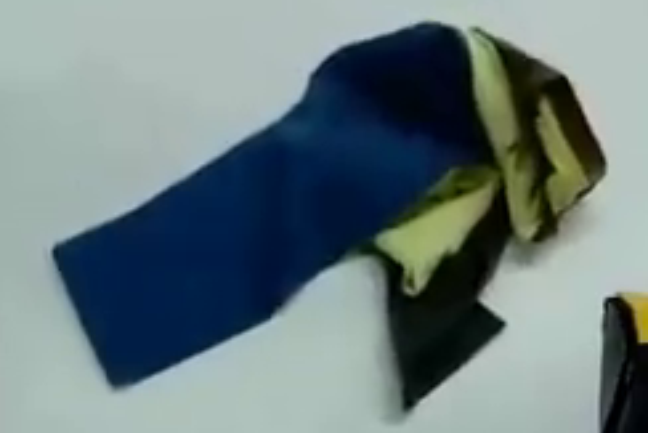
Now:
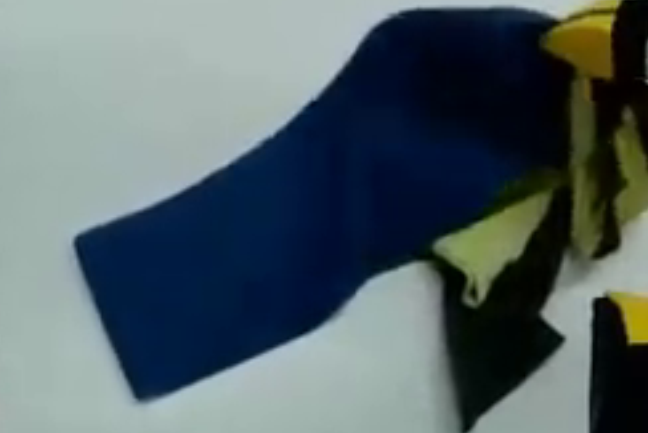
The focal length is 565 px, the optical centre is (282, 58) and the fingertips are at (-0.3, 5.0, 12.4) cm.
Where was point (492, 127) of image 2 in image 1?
[435, 130]
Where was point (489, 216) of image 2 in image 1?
[428, 212]
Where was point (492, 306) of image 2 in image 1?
[430, 294]
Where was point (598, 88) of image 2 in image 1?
[524, 85]
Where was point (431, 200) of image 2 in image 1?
[372, 199]
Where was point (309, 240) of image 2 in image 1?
[266, 240]
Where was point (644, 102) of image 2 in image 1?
[561, 94]
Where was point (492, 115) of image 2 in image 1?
[430, 117]
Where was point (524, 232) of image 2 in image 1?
[464, 225]
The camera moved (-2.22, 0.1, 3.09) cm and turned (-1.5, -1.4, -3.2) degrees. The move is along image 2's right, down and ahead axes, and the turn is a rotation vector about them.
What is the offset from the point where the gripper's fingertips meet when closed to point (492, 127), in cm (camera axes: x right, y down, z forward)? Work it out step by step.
Match in image 1: (435, 130)
Lens distortion: too large to triangulate
Depth by eye ≈ 30.7 cm
Right of the camera ≈ 12.0 cm
Down from the camera ≈ 4.0 cm
Offset = (right, down, depth) − fingertips = (12.0, 4.0, 30.7) − (-0.3, 5.0, 12.4) = (12.3, -1.0, 18.3) cm
Between the fingers? no
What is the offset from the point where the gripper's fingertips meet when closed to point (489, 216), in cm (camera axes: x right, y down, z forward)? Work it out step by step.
Match in image 1: (428, 212)
Lens distortion: too large to triangulate
Depth by eye ≈ 27.4 cm
Right of the camera ≈ 10.9 cm
Down from the camera ≈ 8.3 cm
Offset = (right, down, depth) − fingertips = (10.9, 8.3, 27.4) − (-0.3, 5.0, 12.4) = (11.2, 3.3, 15.0) cm
Between the fingers? no
